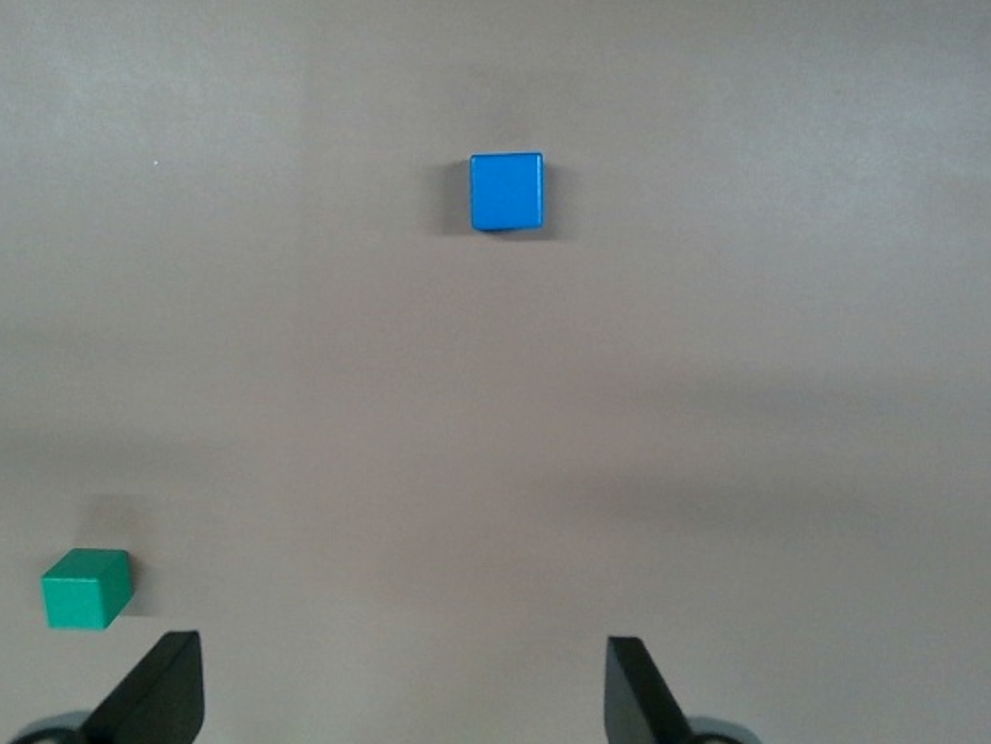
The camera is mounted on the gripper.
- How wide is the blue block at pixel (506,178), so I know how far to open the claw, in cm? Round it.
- Just about 5 centimeters.
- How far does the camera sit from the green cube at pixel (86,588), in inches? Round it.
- Close to 22 inches.
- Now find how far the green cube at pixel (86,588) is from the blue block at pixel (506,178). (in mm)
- It's about 463 millimeters.
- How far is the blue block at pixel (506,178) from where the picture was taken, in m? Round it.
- About 0.47 meters.
